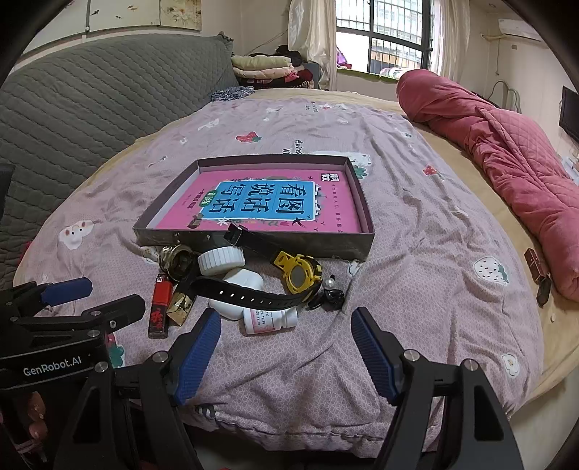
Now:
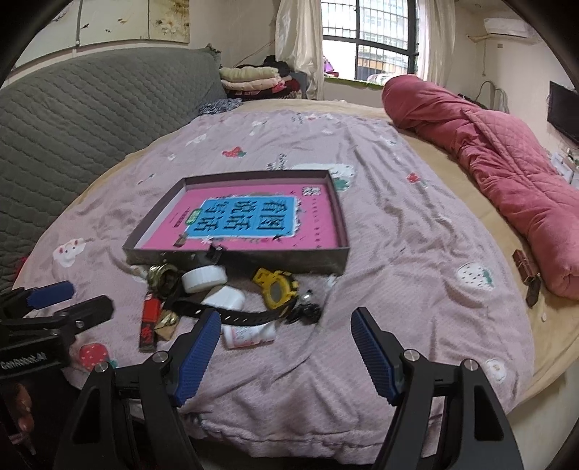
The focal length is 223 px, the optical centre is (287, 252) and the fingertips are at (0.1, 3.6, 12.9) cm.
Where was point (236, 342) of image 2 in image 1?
[256, 327]
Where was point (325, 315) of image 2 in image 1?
[348, 302]
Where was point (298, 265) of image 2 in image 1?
[320, 249]
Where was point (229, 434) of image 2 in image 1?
[244, 426]
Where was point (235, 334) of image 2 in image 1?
[255, 319]
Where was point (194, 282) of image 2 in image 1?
[211, 263]
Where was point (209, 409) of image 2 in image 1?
[224, 400]
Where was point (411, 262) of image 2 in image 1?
[431, 253]
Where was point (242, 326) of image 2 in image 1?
[264, 311]
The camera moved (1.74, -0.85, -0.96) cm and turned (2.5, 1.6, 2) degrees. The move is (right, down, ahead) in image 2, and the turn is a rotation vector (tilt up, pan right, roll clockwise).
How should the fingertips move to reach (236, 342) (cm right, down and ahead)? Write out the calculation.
In image 1: (256, 327)
Lens distortion: too large to triangulate
Estimated depth ~ 18.9 cm
Right of the camera ~ -4.7 cm
Down from the camera ~ 8.2 cm
From the fingertips = (right, down, depth) - fingertips = (-4.7, 8.2, 18.9) - (0.1, 3.6, 12.9) = (-4.8, 4.6, 6.0) cm
If I closed now, would that point be between the fingertips? no
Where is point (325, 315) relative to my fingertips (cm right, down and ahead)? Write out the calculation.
In image 1: (348, 302)
Lens distortion: too large to triangulate
Estimated depth ~ 21.0 cm
Right of the camera ~ 3.7 cm
Down from the camera ~ 6.2 cm
From the fingertips = (right, down, depth) - fingertips = (3.7, 6.2, 21.0) - (0.1, 3.6, 12.9) = (3.6, 2.6, 8.1) cm
If I closed now, would that point be between the fingertips? no
